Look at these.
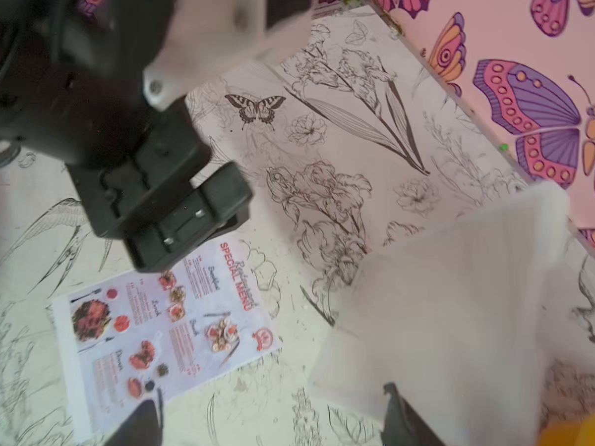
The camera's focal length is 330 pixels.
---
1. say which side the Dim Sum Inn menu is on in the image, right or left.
left
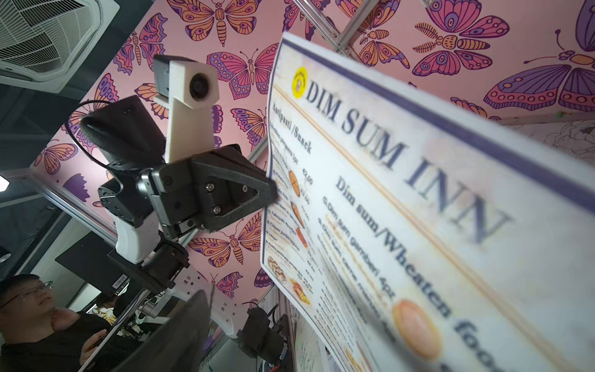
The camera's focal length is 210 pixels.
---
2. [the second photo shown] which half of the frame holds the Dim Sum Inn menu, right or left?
right
